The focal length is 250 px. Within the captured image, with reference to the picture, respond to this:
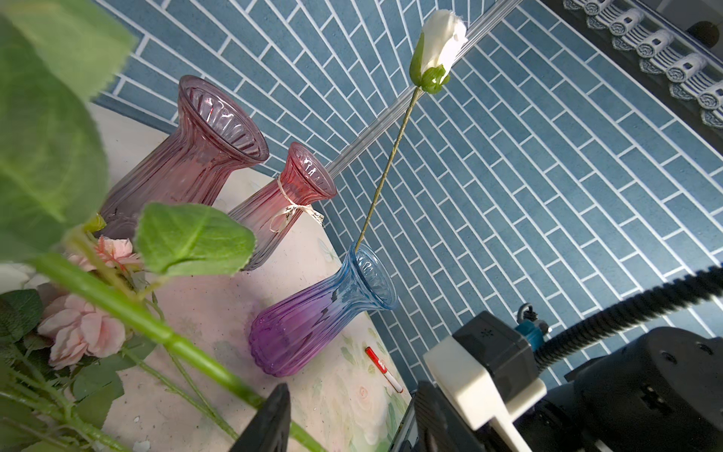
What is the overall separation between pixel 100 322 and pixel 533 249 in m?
0.828

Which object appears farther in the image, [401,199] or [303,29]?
[401,199]

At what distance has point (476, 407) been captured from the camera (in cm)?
10.8

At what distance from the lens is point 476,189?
0.725 meters

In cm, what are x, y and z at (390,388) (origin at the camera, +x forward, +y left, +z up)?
(65.3, -10.1, -34.2)

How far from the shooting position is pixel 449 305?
2.453ft

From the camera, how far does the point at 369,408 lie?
1.766 feet

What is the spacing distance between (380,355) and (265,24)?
0.744 meters

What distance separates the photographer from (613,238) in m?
0.591

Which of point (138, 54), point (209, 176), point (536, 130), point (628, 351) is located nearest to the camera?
point (628, 351)

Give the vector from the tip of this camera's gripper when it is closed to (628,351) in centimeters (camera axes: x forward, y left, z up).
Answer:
(6.1, -17.1, -0.9)

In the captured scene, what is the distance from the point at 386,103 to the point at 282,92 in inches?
14.05

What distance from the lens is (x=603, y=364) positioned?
164 mm

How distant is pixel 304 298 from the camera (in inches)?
14.62

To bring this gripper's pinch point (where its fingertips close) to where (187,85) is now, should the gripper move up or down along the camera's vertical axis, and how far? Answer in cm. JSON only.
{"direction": "up", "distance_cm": 19.4}

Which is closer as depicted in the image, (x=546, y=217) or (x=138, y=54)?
(x=138, y=54)

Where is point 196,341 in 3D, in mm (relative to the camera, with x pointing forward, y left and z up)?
(337, 206, -117)

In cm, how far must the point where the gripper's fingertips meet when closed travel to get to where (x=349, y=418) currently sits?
45.6

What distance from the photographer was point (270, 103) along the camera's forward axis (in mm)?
599

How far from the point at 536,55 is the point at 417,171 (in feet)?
1.315

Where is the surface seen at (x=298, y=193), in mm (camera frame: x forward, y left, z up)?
(389, 82, 76)

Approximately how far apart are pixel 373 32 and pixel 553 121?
50.1 centimetres

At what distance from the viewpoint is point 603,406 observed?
0.148m

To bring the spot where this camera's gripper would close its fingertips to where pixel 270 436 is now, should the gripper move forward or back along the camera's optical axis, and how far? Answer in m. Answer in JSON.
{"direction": "back", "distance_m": 0.025}

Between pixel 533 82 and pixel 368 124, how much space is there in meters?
0.464

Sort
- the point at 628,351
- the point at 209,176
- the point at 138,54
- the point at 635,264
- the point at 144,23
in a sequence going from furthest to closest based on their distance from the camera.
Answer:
the point at 635,264 → the point at 138,54 → the point at 144,23 → the point at 209,176 → the point at 628,351

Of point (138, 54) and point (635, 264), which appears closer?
point (138, 54)
